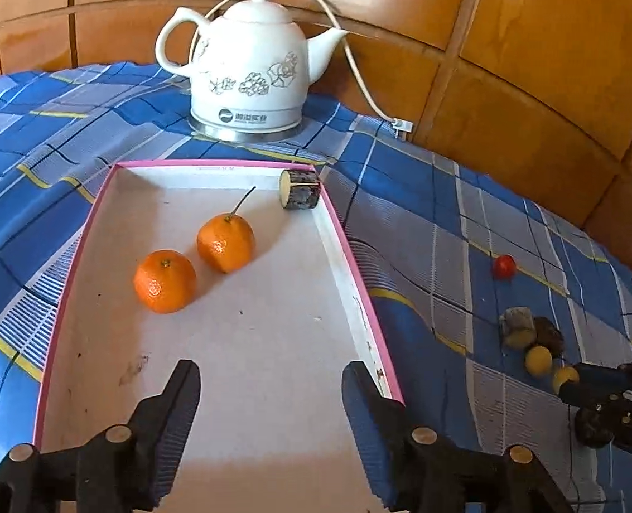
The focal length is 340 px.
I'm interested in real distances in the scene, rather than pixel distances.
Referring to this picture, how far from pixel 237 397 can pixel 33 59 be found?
0.966 m

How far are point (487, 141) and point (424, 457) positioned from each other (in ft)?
1.838

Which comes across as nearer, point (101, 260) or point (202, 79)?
point (101, 260)

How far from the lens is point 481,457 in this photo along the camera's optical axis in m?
0.068

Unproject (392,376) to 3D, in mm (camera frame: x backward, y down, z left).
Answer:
(-179, 65, -44)

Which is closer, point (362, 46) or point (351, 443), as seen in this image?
point (351, 443)

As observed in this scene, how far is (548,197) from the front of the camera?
20.43 inches

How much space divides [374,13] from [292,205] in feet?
1.197

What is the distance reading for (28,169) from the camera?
257mm

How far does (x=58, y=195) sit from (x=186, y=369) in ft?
0.805

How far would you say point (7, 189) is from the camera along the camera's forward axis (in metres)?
0.232

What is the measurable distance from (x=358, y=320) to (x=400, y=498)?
15.6 cm

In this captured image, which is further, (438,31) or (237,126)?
(438,31)

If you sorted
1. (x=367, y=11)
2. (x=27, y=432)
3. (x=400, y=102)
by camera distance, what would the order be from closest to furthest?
(x=27, y=432) < (x=367, y=11) < (x=400, y=102)

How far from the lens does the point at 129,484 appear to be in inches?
2.12

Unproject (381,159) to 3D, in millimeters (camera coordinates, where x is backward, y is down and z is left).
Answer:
(-425, -125, -87)

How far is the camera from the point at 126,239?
236mm

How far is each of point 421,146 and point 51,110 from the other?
0.611m

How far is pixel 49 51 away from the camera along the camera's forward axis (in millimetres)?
527

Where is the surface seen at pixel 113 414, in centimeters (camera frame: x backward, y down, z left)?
(-14.6, 8.5, 10.7)

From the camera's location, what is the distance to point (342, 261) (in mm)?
245

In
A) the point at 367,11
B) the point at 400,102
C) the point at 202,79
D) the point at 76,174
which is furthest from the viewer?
the point at 400,102

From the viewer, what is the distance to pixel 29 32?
0.485m
